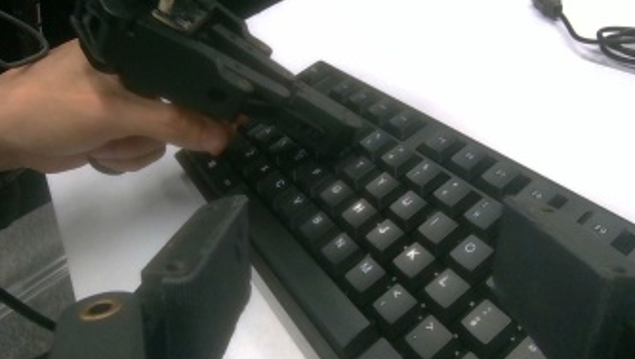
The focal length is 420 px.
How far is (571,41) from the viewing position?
0.933 ft

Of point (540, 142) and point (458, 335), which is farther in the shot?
point (540, 142)

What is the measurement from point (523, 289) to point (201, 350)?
0.211 feet

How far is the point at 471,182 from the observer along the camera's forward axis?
0.20 meters

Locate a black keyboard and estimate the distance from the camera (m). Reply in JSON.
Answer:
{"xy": [409, 214], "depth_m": 0.189}

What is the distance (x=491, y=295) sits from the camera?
155 mm

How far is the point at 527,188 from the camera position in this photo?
0.18 meters

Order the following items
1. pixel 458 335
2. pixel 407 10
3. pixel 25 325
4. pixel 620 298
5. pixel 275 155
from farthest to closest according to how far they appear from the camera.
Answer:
1. pixel 25 325
2. pixel 407 10
3. pixel 275 155
4. pixel 458 335
5. pixel 620 298

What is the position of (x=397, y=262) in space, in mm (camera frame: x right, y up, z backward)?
(34, -35, -174)

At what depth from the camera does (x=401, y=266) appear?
0.17 metres

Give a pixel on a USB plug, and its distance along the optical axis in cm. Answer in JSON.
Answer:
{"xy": [548, 0], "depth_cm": 30.9}

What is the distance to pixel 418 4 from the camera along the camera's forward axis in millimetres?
379

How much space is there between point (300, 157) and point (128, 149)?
97mm

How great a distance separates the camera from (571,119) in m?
0.23

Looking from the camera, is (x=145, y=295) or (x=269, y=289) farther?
(x=269, y=289)

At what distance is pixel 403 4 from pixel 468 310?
0.32m

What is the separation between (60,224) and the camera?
0.949 feet

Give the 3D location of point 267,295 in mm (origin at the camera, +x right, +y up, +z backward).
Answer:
(-24, -57, -205)

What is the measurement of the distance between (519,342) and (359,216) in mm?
86
